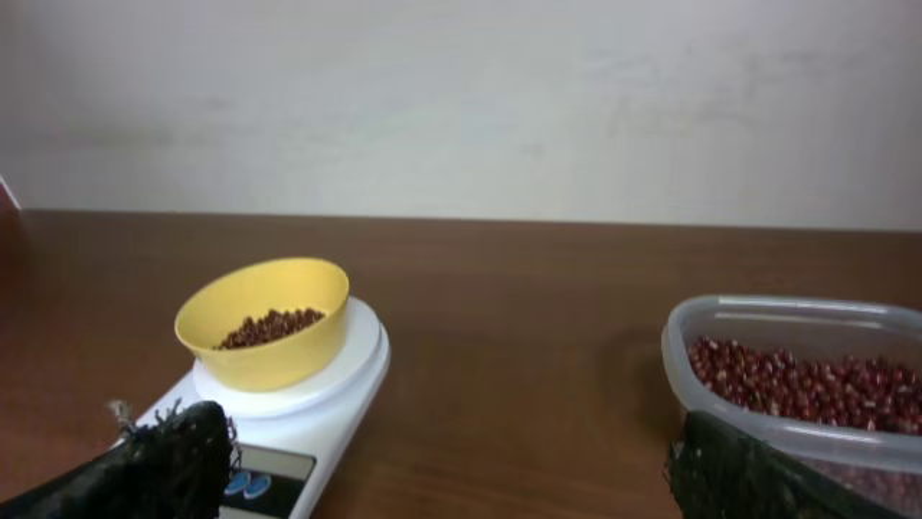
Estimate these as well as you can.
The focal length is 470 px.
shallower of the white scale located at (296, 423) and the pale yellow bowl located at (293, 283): The white scale
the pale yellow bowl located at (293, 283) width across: 11.0 centimeters
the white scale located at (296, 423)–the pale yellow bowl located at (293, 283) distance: 12.2 centimeters
